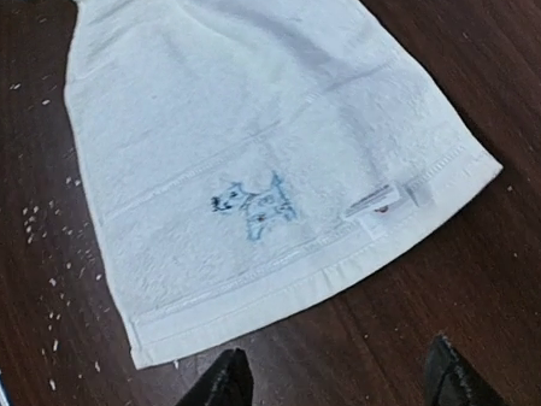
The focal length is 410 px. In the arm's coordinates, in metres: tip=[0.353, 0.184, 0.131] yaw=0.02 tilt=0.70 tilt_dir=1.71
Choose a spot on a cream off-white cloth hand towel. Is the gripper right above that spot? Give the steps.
Cream off-white cloth hand towel: at (269, 149)
Where the gripper would land: (362, 314)
Offset right in the picture ≈ -0.051 m
Offset up in the picture ≈ 0.094 m
Picture right, in the arm's axes = (cos(yaw), sin(yaw)) = (cos(0.02), sin(0.02)) = (1.000, 0.020)
Picture up, in the arm's axes = (-sin(yaw), cos(yaw)) = (-0.020, 1.000)
Move = offset right × picture right + offset up × picture up = -0.051 × (1.000, 0.020) + 0.094 × (-0.020, 1.000) = (-0.053, 0.093) m
Target = tip + move = (0.353, 0.184) + (-0.053, 0.093) = (0.300, 0.277) m
Distance to move = √((-0.053)² + 0.093²) = 0.107 m
Lined up (within 0.02 m)? 0.107 ≥ 0.02, so no
